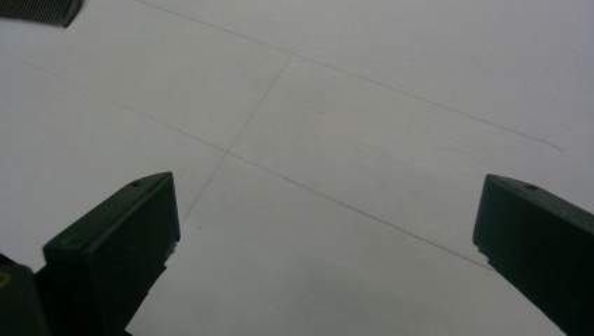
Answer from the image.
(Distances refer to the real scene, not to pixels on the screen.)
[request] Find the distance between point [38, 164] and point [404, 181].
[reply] around 230 millimeters
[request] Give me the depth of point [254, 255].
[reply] around 168 millimeters
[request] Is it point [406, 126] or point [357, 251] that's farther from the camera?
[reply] point [406, 126]
